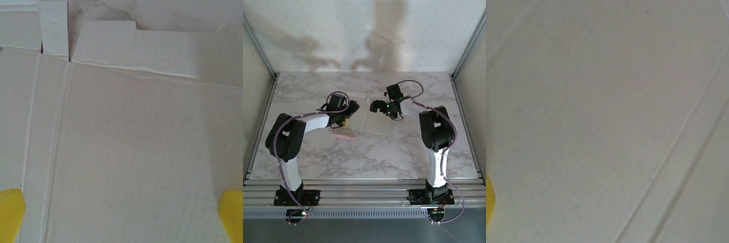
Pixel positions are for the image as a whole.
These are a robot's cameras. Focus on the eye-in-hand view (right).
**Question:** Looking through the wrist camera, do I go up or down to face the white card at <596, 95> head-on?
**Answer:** up

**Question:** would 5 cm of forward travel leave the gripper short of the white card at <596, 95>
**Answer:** no

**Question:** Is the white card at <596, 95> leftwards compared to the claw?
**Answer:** yes

